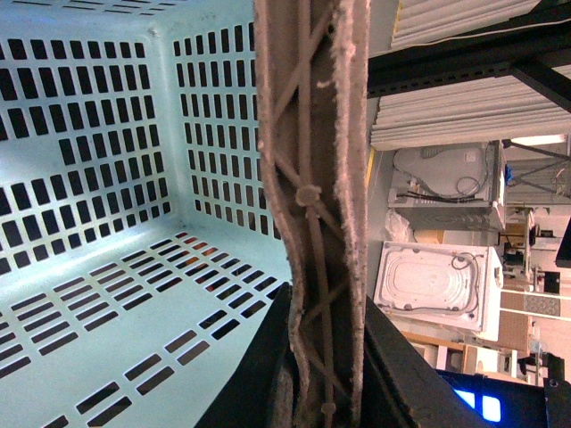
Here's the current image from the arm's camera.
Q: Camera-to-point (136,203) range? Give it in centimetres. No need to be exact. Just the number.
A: 34
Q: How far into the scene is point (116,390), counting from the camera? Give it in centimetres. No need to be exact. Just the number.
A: 22
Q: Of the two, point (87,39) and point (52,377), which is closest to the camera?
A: point (52,377)
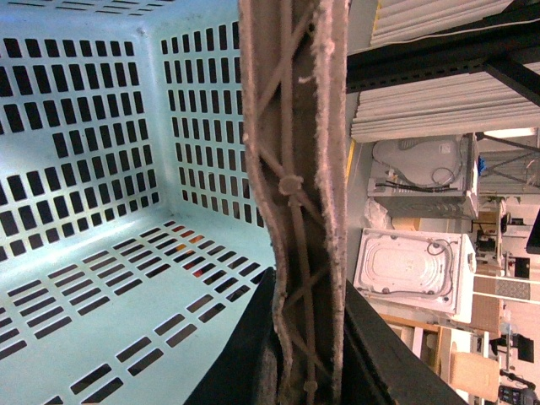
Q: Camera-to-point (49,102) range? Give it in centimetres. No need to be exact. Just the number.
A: 27
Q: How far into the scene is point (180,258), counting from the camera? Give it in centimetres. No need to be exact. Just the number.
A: 32
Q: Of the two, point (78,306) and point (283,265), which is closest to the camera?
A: point (283,265)
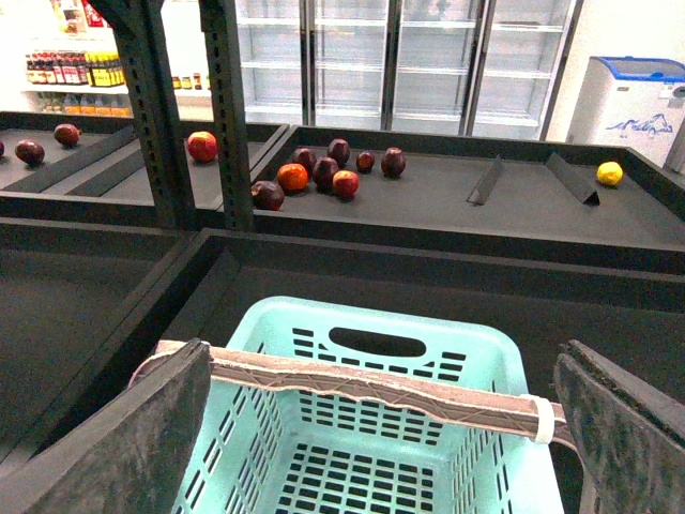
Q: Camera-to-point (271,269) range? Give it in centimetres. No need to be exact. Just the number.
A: 87
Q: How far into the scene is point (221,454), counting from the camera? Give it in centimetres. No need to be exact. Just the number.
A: 38
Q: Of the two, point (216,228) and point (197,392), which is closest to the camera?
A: point (197,392)
